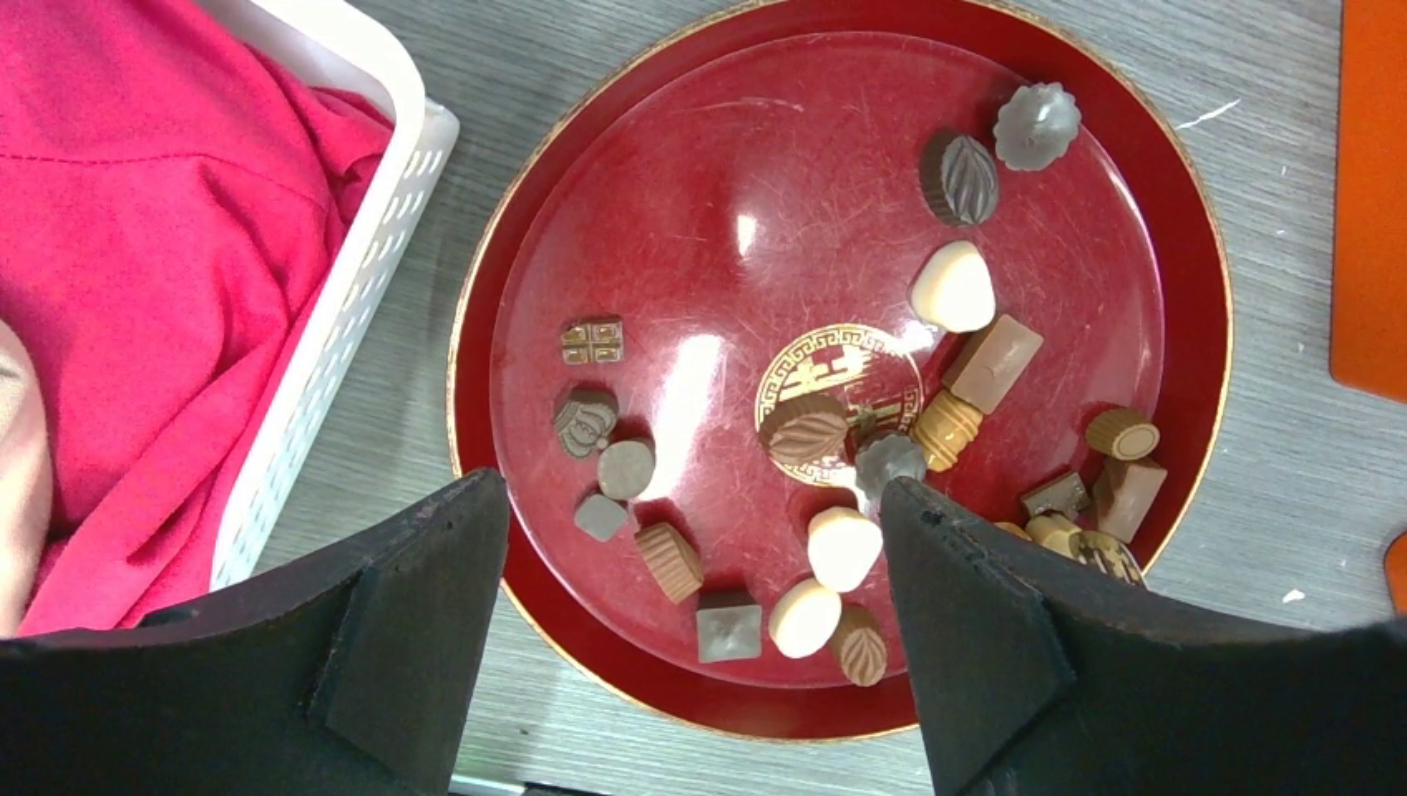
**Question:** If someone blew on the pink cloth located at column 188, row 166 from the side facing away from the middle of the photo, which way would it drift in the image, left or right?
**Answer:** right

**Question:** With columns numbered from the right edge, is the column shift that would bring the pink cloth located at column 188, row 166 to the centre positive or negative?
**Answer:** negative

